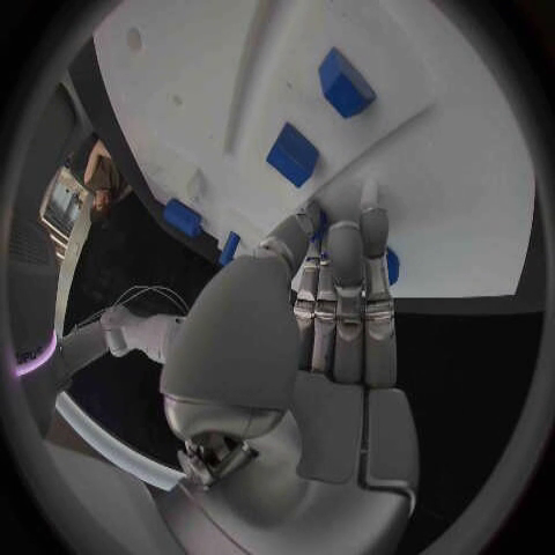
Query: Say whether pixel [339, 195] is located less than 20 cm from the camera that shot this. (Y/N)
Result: Y.
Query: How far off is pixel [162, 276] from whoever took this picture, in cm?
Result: 77.0 cm.
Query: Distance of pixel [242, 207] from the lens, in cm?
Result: 15.9 cm.
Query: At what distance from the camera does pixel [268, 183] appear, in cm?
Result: 11.3 cm.
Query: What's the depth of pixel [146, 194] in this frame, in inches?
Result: 11.5 in.
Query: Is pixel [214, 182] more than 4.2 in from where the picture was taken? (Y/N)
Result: Y.
